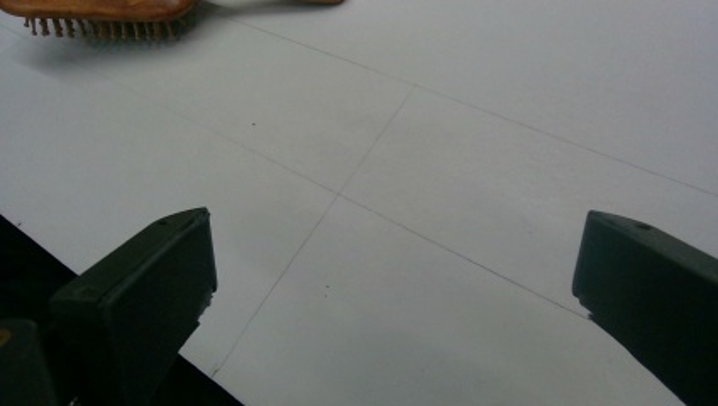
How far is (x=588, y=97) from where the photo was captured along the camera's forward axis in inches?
8.81

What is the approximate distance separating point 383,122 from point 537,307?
132 millimetres

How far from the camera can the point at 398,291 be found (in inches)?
6.97

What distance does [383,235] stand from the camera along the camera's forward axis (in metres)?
0.192

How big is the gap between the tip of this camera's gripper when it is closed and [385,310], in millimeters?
76

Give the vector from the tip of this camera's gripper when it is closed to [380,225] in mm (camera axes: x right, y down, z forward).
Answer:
(3, 6, 82)

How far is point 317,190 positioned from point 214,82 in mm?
119

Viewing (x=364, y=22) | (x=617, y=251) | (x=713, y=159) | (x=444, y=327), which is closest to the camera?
(x=617, y=251)

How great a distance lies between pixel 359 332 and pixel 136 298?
122 mm

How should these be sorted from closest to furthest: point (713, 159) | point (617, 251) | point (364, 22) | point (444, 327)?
point (617, 251) < point (444, 327) < point (713, 159) < point (364, 22)

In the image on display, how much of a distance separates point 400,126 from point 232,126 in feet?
0.349

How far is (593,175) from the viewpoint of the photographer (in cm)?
19.9

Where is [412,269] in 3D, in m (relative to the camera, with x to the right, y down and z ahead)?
(0.027, 0.033, 0.182)

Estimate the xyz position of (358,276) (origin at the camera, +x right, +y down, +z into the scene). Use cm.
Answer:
(0.0, 3.7, 18.2)

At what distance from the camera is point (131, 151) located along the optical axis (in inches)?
9.14

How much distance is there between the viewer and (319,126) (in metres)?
0.229

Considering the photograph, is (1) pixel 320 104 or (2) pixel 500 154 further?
(1) pixel 320 104

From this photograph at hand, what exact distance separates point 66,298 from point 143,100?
0.237 meters

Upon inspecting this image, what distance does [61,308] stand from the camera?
56mm

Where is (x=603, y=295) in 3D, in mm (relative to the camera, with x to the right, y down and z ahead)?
(54, 20, 81)

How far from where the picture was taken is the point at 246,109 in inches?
9.48

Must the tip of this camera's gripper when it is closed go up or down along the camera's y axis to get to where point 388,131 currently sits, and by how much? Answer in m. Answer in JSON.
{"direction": "up", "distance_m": 0.050}

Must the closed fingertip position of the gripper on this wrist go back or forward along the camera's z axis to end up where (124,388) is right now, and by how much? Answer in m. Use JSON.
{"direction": "back", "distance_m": 0.052}

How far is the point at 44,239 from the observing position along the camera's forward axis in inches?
8.15

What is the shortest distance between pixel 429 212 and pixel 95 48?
0.933 ft

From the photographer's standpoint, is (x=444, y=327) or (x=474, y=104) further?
(x=474, y=104)

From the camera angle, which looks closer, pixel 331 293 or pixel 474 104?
pixel 331 293
